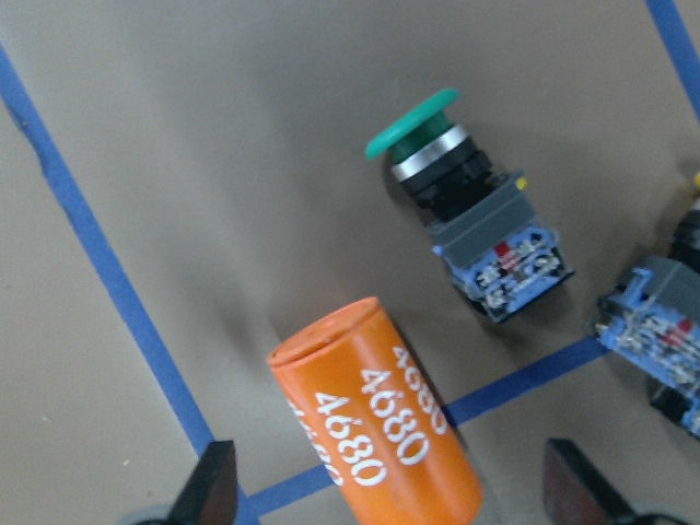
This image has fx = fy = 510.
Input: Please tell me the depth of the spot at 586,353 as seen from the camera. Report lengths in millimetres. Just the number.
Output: 205
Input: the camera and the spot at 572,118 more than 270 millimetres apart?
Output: No.
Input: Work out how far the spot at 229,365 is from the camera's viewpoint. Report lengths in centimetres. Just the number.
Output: 20.6
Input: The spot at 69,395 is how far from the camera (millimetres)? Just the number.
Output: 208
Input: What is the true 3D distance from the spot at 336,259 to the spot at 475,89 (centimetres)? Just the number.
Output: 8.5
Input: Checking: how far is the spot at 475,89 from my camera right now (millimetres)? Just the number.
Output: 195
